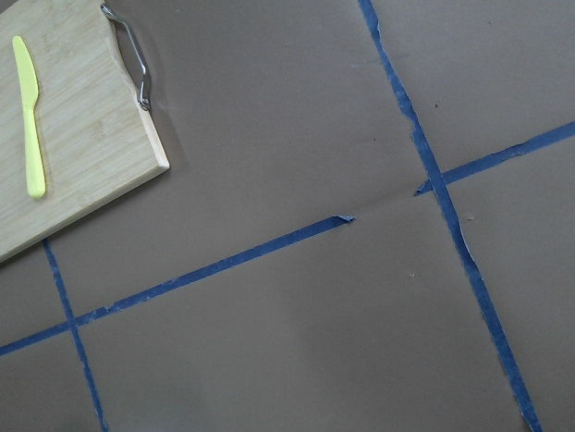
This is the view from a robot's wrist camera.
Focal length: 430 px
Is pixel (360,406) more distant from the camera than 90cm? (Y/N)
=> N
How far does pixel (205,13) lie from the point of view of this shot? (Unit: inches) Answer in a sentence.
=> Pixel (205,13) sits 16.1in from the camera.
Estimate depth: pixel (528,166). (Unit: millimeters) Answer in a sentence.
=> Relative to the camera, pixel (528,166) sits at a depth of 327mm.
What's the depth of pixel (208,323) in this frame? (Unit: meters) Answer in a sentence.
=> Relative to the camera, pixel (208,323) sits at a depth of 0.409m.
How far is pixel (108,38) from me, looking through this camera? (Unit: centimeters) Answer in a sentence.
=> The camera is separated from pixel (108,38) by 42.5cm.
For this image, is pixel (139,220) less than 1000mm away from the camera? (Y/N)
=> Y
